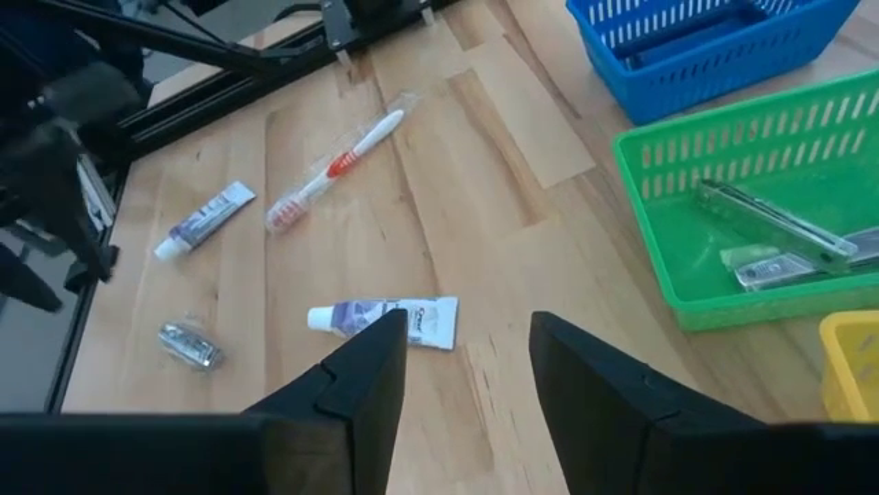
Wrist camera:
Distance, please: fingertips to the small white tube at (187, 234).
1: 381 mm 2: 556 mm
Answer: 1
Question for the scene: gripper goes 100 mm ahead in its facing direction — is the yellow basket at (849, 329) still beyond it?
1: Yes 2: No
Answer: 2
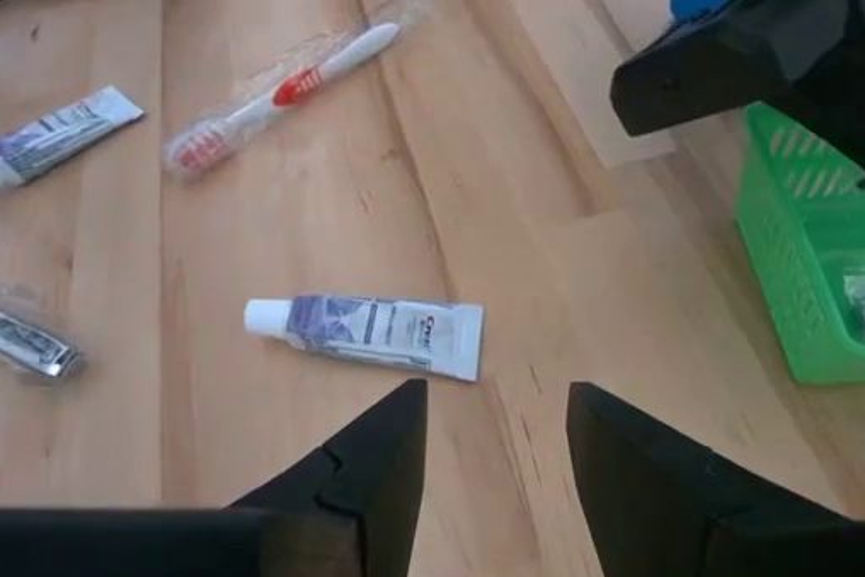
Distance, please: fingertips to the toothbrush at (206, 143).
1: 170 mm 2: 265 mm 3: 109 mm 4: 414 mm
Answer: 2
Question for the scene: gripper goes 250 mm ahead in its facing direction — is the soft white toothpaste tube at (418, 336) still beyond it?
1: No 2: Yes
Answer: 1
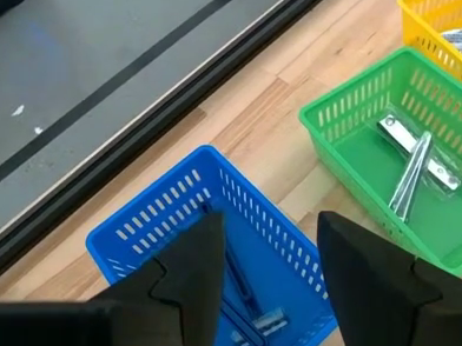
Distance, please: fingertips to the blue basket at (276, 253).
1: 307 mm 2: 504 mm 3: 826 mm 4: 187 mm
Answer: 4
